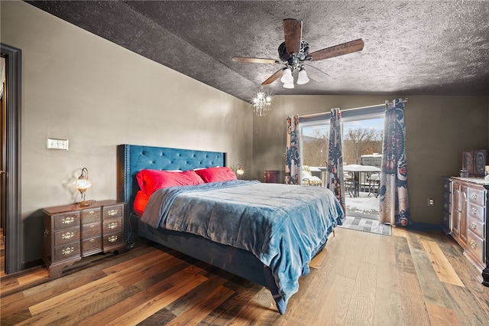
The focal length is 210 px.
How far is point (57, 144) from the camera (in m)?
2.412
